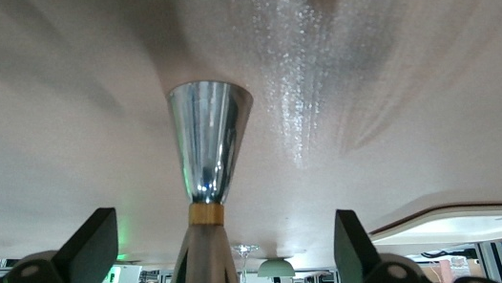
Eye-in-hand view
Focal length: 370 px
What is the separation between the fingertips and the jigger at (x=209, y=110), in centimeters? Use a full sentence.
The jigger at (x=209, y=110) is located 5.5 cm from the end effector's fingertips.
